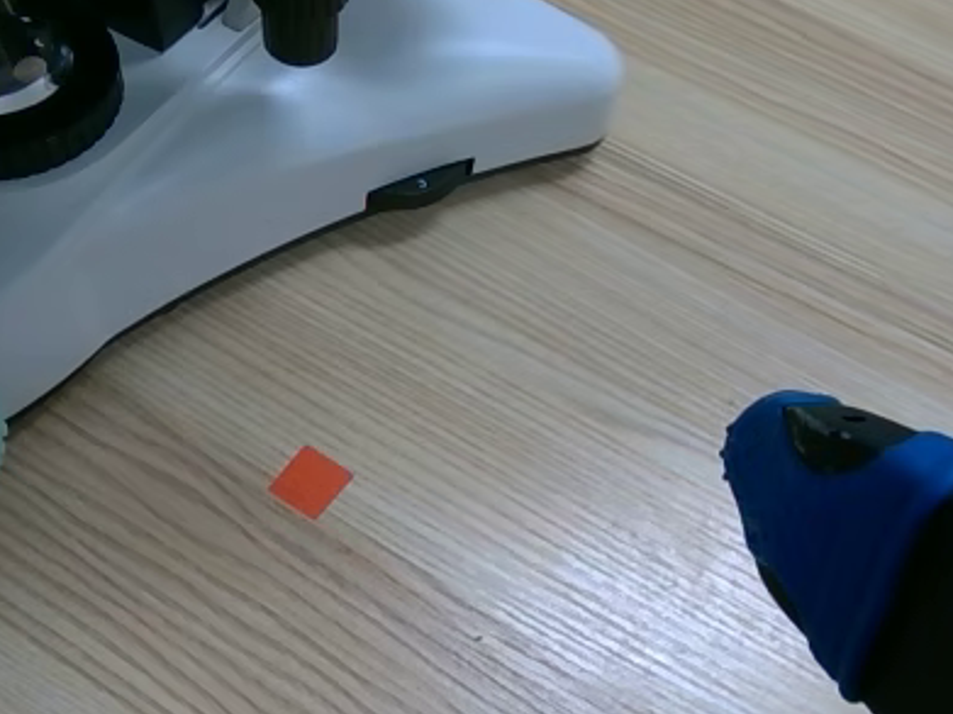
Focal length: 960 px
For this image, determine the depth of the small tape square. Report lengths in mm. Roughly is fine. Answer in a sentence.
The z-distance from the camera to the small tape square is 299 mm.
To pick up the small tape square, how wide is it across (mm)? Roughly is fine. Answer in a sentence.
To grasp the small tape square, the gripper must open about 19 mm.
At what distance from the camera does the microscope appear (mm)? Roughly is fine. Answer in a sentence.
The depth of the microscope is 292 mm.
